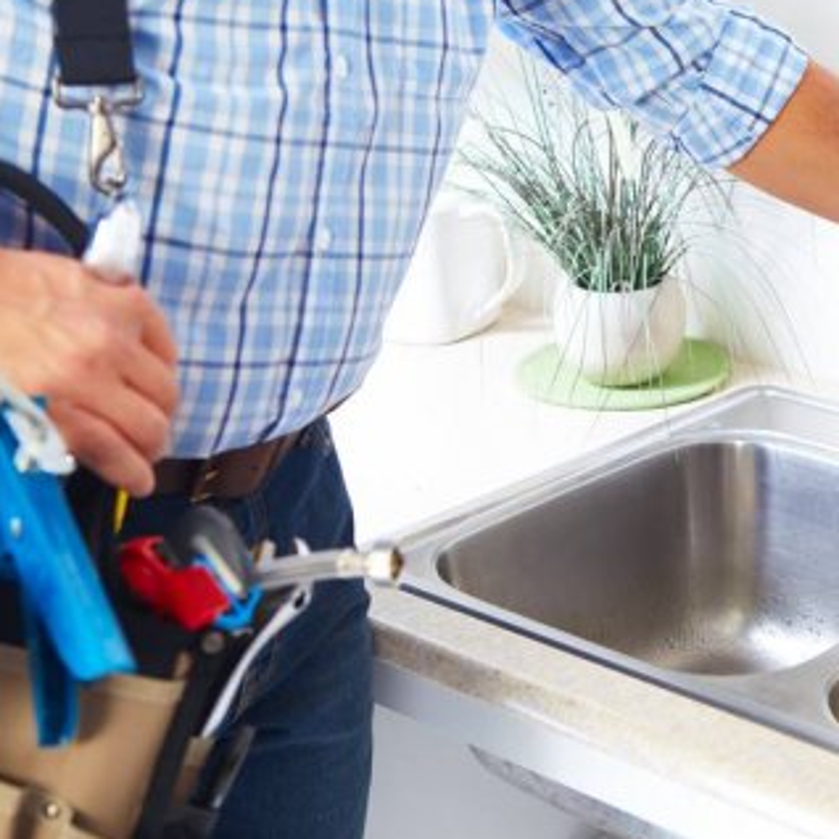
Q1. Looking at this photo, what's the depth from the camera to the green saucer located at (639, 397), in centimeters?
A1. 225 centimeters.

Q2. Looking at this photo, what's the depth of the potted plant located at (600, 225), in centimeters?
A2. 224 centimeters.

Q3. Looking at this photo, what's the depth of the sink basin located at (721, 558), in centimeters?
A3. 219 centimeters.

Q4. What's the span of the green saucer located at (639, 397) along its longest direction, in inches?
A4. 7 inches, roughly.

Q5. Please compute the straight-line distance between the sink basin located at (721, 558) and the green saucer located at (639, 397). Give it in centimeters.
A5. Just about 16 centimeters.

